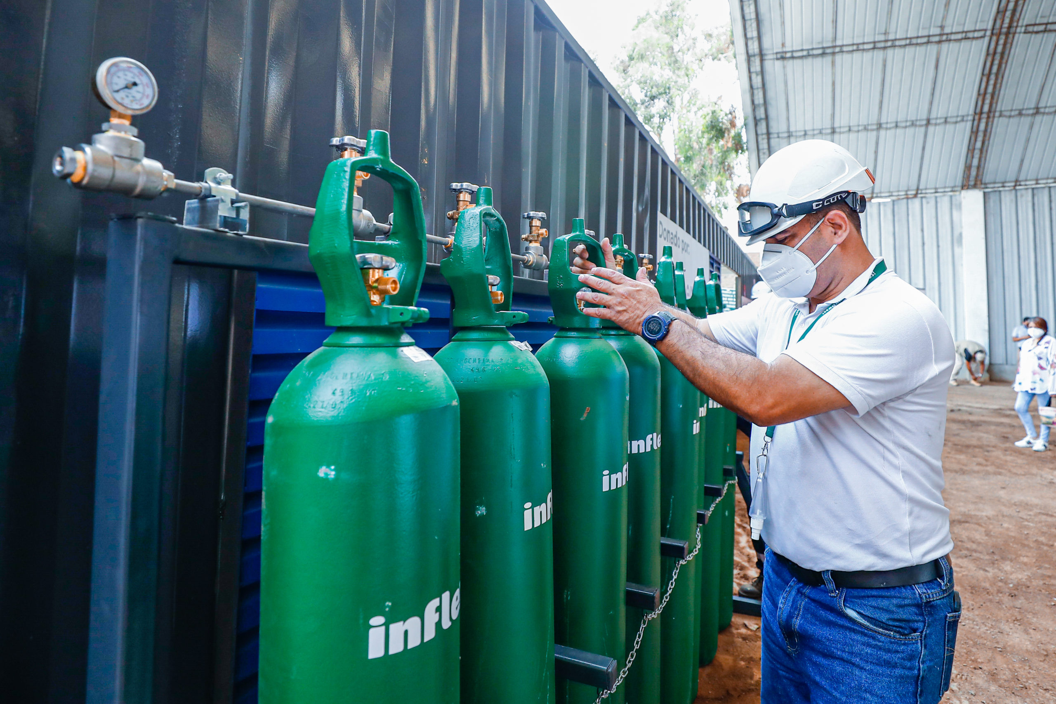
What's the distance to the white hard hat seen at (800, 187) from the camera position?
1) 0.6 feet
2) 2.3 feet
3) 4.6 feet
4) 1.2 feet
3
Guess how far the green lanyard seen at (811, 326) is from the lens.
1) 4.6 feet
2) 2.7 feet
1
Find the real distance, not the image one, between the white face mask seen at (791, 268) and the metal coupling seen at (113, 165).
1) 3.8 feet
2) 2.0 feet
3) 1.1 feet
1
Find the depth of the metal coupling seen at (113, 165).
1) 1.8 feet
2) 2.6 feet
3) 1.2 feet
2
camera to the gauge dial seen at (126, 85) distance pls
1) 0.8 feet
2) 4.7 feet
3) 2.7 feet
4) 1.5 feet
3
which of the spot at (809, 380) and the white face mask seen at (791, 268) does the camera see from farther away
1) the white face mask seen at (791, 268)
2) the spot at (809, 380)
1
